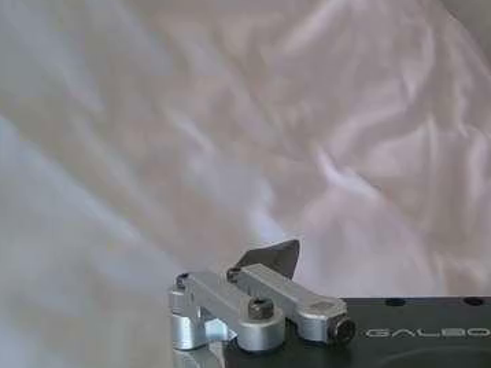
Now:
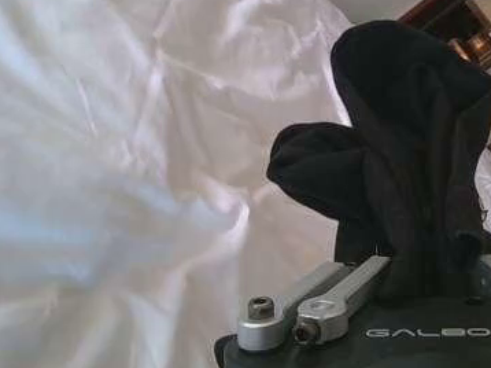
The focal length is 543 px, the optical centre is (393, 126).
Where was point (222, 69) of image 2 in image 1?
[476, 247]
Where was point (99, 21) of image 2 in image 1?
[386, 233]
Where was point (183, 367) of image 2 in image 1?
out of view
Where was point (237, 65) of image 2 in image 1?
[486, 236]
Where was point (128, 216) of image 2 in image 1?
out of view
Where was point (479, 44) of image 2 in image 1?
out of view
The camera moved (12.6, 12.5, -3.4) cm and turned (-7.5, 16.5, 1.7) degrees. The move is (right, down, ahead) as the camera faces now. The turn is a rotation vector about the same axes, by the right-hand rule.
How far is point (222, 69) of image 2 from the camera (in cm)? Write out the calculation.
In image 1: (476, 247)
Lens distortion: small
With the camera's turn undone = (476, 247) rotated by (7.5, -16.5, -1.7) degrees = (321, 173)
Shift in y = 173 - 69 = 104 px
Pixels from centre = 173 - 126 = 47 px
Depth = (focal length · move down - pixels from centre · move ahead) / shift = (543 · 12.5 - 47 · (-3.4)) / 104 = (6787.5 - (-159.8)) / 104 = 6947.3 / 104 = 66.8 cm
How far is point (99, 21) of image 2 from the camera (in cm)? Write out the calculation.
In image 1: (386, 233)
Lens distortion: small
With the camera's turn undone = (386, 233) rotated by (7.5, -16.5, -1.7) degrees = (228, 166)
Shift in y = 166 - 21 = 145 px
Pixels from centre = 166 - 126 = 40 px
Depth = (focal length · move down - pixels from centre · move ahead) / shift = (543 · 12.5 - 40 · (-3.4)) / 145 = (6787.5 - (-136)) / 145 = 6923.5 / 145 = 47.7 cm
